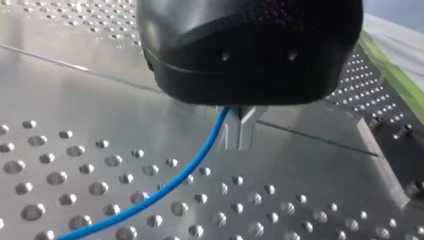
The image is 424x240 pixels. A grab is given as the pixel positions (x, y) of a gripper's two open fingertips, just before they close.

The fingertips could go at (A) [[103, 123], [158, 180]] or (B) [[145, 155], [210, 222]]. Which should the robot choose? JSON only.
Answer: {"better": "B", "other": "misses"}

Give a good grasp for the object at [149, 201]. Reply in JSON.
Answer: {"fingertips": [[151, 177], [186, 212]]}

